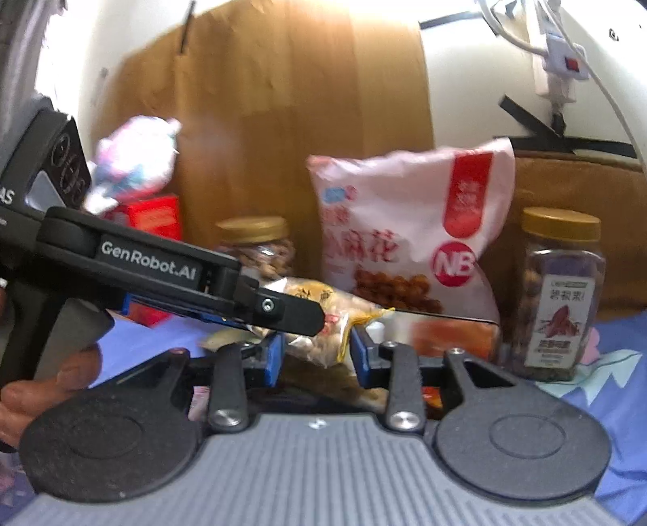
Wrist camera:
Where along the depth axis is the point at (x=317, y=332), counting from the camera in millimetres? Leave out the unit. 140
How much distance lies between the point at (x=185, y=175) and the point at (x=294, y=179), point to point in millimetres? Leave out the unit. 210
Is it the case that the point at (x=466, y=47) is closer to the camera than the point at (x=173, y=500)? no
